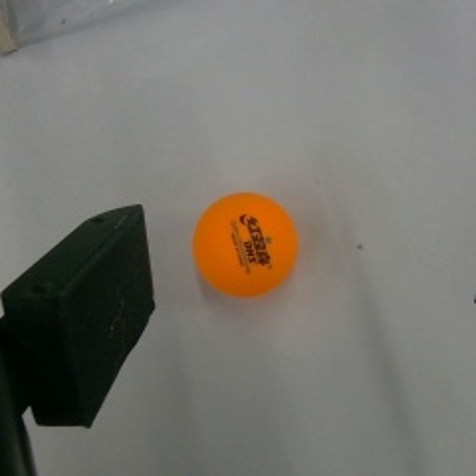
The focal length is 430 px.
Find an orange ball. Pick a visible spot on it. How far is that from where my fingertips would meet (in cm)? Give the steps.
Where the fingertips would meet: pixel (319, 262), depth ≈ 11.2 cm
Orange ball: pixel (246, 233), depth ≈ 14.8 cm
Ahead = object depth - fingertip depth = 14.8 - 11.2 = 3.6 cm
Right of the fingertips ≈ -2.2 cm
Down from the fingertips ≈ -0.8 cm
Total distance = √(ahead² + right² + down²) = √(3.6² + (-2.2)² + (-0.8)²) = 4.3 cm
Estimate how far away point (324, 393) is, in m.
0.17
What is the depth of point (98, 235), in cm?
8.3
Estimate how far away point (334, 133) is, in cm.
19.5
